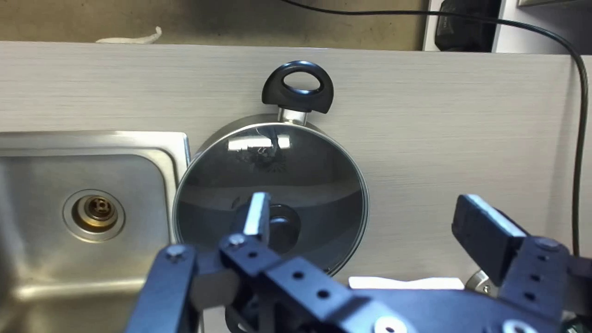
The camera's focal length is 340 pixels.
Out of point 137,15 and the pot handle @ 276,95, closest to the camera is the pot handle @ 276,95.
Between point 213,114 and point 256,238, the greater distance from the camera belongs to point 213,114.
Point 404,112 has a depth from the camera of 544 mm.
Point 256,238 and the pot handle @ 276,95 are 292 mm apart.
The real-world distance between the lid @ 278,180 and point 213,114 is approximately 151 mm.
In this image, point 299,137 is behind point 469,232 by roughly 264 mm.
